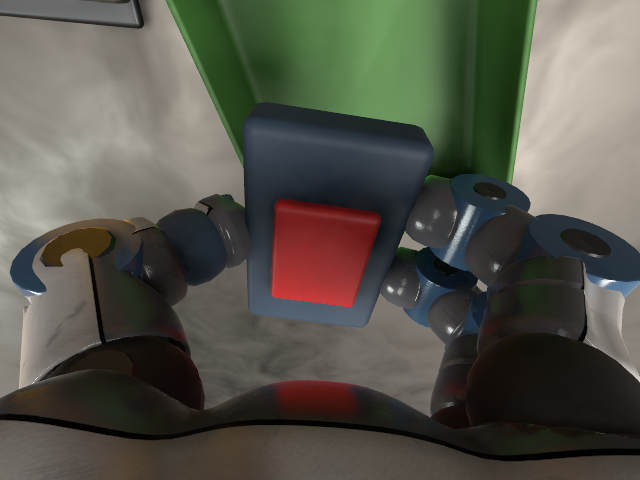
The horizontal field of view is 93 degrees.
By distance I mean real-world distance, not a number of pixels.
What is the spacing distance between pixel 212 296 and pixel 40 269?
22.3 cm

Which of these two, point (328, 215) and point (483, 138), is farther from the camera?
point (483, 138)

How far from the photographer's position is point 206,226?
0.291 feet

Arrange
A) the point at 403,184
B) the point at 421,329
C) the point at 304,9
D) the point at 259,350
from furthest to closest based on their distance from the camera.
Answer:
the point at 259,350 → the point at 421,329 → the point at 304,9 → the point at 403,184

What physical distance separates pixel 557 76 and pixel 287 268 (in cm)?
17.3

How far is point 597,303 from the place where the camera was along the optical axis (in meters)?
0.058

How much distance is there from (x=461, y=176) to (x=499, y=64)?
0.073 metres

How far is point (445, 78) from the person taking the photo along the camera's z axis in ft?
0.516

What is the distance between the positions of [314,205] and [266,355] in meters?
0.302

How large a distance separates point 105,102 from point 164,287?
0.509 feet

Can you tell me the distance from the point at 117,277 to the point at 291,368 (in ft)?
1.075

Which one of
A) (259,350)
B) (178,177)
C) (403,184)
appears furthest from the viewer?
(259,350)

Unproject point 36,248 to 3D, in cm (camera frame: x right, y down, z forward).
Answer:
(-6.7, 0.2, 7.2)

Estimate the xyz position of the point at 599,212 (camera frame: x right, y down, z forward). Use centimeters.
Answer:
(19.0, -1.9, 20.8)

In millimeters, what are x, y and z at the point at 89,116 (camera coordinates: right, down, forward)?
(-136, -73, 181)

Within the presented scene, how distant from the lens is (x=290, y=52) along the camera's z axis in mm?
153

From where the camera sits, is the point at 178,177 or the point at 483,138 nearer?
the point at 483,138

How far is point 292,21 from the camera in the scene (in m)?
0.145

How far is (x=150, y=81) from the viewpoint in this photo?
0.167 metres

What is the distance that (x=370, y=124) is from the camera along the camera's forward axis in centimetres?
8.1

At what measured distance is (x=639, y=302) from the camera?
26.4 centimetres

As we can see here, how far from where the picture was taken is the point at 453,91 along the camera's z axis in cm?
16.1

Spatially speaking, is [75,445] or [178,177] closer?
[75,445]
